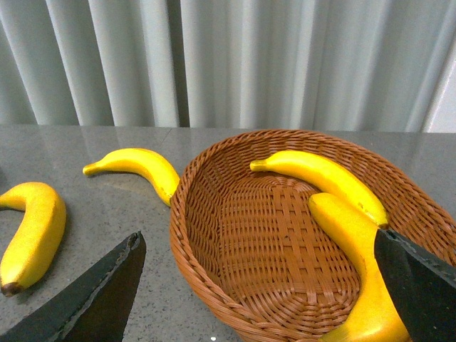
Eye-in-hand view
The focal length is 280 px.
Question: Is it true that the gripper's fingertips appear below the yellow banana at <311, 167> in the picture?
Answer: yes

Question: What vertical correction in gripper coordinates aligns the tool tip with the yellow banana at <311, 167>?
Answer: down: 11.5 cm

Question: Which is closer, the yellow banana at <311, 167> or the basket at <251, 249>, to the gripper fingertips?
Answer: basket

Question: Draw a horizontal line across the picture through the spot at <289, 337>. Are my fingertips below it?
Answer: no

